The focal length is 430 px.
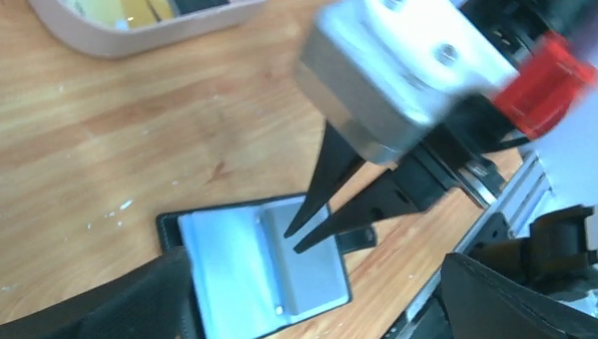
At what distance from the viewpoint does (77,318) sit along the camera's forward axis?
8.4 centimetres

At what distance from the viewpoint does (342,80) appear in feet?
0.400

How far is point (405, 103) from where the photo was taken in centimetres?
11.3

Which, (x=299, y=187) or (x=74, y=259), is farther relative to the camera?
(x=299, y=187)

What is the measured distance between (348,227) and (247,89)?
0.193 metres

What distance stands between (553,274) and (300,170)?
0.907ft

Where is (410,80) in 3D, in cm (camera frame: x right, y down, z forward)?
(2.9, -2.3, 11.2)

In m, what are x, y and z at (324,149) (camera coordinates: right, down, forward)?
(0.013, -0.009, 0.215)

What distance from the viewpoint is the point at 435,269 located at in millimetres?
469

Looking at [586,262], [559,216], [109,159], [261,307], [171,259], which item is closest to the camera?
[171,259]

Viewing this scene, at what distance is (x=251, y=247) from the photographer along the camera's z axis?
12.83 inches

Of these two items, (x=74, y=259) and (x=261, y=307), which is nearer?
(x=74, y=259)

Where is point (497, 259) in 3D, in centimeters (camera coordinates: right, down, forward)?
(22.6, 10.2, 47.6)

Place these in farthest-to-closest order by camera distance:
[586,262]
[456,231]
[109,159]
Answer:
1. [456,231]
2. [586,262]
3. [109,159]

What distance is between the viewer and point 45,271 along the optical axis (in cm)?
24.9

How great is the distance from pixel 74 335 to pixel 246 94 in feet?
1.024

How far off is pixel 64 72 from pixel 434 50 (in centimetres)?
25.9

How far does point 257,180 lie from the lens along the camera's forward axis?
14.09 inches

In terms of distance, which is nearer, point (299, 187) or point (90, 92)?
point (90, 92)

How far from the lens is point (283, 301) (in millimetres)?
328

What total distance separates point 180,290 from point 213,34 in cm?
28.2

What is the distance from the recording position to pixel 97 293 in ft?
0.334

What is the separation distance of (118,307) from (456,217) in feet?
1.605
